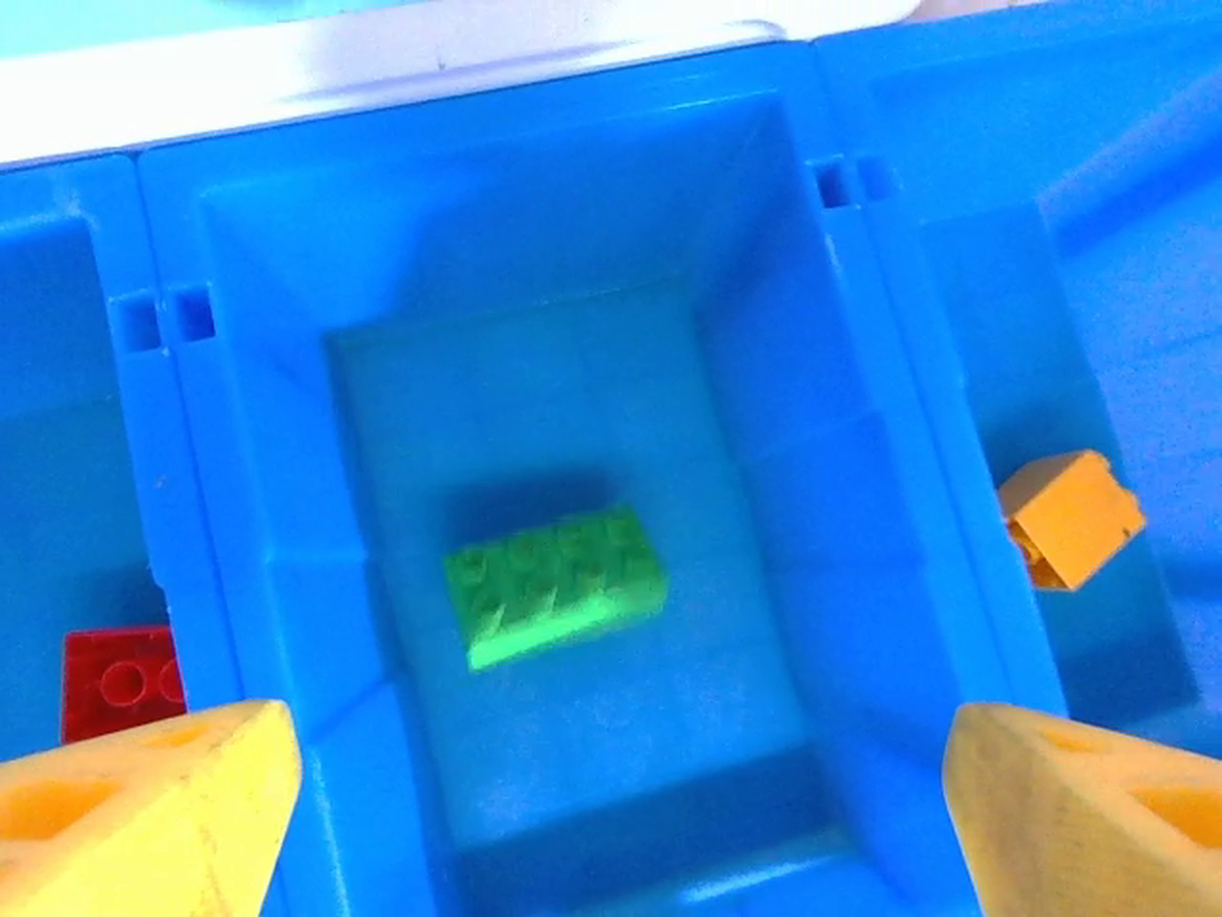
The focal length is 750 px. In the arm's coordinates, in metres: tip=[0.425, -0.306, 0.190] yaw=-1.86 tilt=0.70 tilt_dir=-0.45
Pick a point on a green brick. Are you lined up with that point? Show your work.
Green brick: at (556, 583)
Spot straight below the gripper: (560, 634)
Error right in the picture ~ -0.001 m
Error up in the picture ~ 0.015 m
Picture right, in the arm's axes = (cos(yaw), sin(yaw)) = (cos(-1.86), sin(-1.86)) = (-0.285, -0.958)
Picture up, in the arm's axes = (-sin(yaw), cos(yaw)) = (0.958, -0.285)
Move = error right * picture right + error up * picture up = -0.001 * (-0.285, -0.958) + 0.015 * (0.958, -0.285) = (0.015, -0.003) m
Target = tip + move = (0.425, -0.306) + (0.015, -0.003) = (0.440, -0.309) m
Distance to move = sqrt(0.015**2 + (-0.003)**2) = 0.015 m
Lined up (within 0.02 m)? 0.015 < 0.02, so yes
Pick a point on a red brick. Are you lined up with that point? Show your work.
Red brick: at (121, 677)
Spot straight below the gripper: (560, 634)
Error right in the picture ~ -0.130 m
Error up in the picture ~ -0.016 m
Picture right, in the arm's axes = (cos(yaw), sin(yaw)) = (cos(-1.86), sin(-1.86)) = (-0.285, -0.958)
Picture up, in the arm's axes = (-sin(yaw), cos(yaw)) = (0.958, -0.285)
Move = error right * picture right + error up * picture up = -0.130 * (-0.285, -0.958) + (-0.016) * (0.958, -0.285) = (0.022, 0.129) m
Target = tip + move = (0.425, -0.306) + (0.022, 0.129) = (0.447, -0.177) m
Distance to move = sqrt(0.022**2 + 0.129**2) = 0.131 m
Lined up (within 0.02 m)? 0.131 >= 0.02, so no
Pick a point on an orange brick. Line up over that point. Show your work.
Orange brick: at (1070, 522)
Spot straight below the gripper: (560, 634)
Error right in the picture ~ 0.170 m
Error up in the picture ~ 0.037 m
Picture right, in the arm's axes = (cos(yaw), sin(yaw)) = (cos(-1.86), sin(-1.86)) = (-0.285, -0.958)
Picture up, in the arm's axes = (-sin(yaw), cos(yaw)) = (0.958, -0.285)
Move = error right * picture right + error up * picture up = 0.170 * (-0.285, -0.958) + 0.037 * (0.958, -0.285) = (-0.013, -0.173) m
Target = tip + move = (0.425, -0.306) + (-0.013, -0.173) = (0.412, -0.479) m
Distance to move = sqrt((-0.013)**2 + (-0.173)**2) = 0.173 m
Lined up before the move (within 0.02 m)? 0.173 >= 0.02, so no
